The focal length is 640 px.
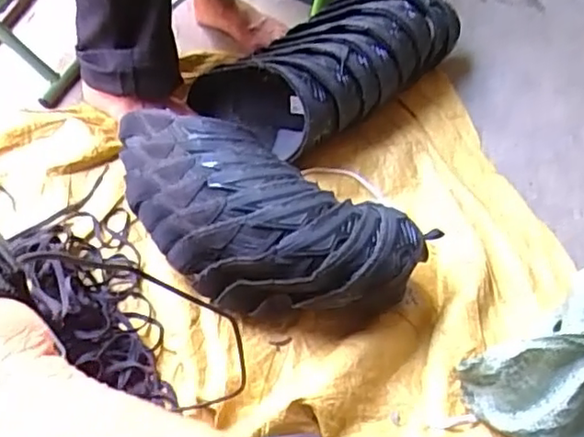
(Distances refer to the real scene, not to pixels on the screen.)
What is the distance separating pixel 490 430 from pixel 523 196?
1.299 feet

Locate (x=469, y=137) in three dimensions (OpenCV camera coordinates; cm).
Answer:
(28.0, -12.9, 101.4)

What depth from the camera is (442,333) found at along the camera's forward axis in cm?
78.7

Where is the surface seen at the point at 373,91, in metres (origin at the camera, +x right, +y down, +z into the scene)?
(0.119, -0.185, 0.930)

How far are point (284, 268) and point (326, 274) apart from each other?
4.9 centimetres

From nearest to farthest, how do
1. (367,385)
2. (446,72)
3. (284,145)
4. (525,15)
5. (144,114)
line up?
(367,385) → (144,114) → (284,145) → (446,72) → (525,15)

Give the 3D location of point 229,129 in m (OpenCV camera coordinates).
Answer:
(-0.080, -0.113, 0.805)

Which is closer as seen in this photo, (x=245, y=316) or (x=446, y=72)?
(x=245, y=316)

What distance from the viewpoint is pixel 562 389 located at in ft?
2.217

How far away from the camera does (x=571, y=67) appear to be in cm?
114.9

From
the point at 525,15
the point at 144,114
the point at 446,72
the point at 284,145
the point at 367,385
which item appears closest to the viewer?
the point at 367,385

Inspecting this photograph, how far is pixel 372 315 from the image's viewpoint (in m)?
0.798

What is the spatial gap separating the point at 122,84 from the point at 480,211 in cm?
55.0

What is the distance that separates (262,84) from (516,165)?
1.338 feet

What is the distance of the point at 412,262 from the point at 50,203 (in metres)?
0.530

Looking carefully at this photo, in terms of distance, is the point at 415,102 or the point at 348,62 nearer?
the point at 348,62

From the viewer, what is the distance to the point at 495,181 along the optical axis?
3.144 feet

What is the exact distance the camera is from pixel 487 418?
2.313 feet

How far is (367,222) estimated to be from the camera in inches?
29.18

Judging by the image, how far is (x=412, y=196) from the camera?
3.093ft

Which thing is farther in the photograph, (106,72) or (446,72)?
(446,72)

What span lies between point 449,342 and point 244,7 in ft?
2.258

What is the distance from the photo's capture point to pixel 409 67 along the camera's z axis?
972 millimetres
